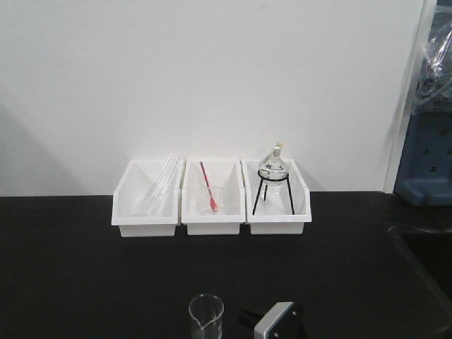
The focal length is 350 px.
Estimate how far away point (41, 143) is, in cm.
98.1
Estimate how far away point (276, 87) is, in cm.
93.6
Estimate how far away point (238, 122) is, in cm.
96.9
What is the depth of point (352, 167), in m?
1.044
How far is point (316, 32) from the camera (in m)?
0.885
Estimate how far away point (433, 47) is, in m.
0.856
